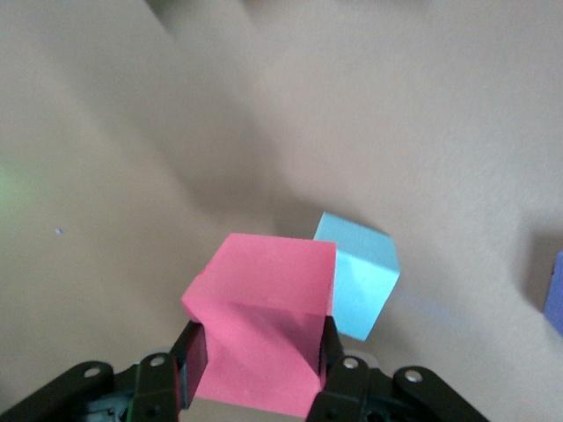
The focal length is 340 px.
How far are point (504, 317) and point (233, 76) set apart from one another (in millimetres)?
292

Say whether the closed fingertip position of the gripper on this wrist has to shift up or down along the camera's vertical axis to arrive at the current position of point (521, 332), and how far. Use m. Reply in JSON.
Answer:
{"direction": "down", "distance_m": 0.037}

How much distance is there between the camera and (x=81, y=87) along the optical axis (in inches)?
10.87

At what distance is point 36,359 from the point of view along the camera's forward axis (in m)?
0.400

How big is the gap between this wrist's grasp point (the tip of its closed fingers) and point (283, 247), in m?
0.047

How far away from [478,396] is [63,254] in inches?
16.62

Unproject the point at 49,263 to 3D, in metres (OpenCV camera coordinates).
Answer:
(-0.240, 0.050, 0.346)

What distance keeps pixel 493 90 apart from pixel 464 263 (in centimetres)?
13.1

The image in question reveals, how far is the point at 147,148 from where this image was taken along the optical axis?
28.4cm

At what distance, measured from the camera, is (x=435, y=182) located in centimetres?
25.4

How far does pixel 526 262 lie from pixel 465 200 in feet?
0.234

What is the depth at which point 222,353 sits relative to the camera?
0.142m

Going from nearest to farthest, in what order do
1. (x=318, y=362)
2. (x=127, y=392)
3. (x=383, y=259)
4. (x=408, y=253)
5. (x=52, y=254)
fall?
1. (x=127, y=392)
2. (x=318, y=362)
3. (x=383, y=259)
4. (x=408, y=253)
5. (x=52, y=254)

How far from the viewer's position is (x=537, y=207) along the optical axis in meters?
0.247

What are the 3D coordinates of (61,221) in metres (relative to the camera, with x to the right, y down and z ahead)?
(-0.215, 0.006, 0.325)

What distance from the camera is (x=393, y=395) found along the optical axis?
0.106 m

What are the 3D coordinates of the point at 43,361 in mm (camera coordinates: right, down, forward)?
(-285, 174, 399)

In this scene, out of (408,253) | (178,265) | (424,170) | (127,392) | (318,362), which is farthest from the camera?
(178,265)

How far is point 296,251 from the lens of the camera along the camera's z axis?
0.537ft

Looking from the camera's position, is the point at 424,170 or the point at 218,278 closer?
the point at 218,278

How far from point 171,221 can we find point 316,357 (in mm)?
211

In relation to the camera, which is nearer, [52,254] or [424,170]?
[424,170]

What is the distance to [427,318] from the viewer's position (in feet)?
0.965

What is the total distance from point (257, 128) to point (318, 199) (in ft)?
0.239

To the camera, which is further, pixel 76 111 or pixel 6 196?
pixel 6 196

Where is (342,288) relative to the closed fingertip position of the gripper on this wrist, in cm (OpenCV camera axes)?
(5.0, -1.2, 6.6)

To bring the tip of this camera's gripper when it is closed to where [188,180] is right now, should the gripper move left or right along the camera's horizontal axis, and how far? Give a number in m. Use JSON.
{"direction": "left", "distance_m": 0.070}
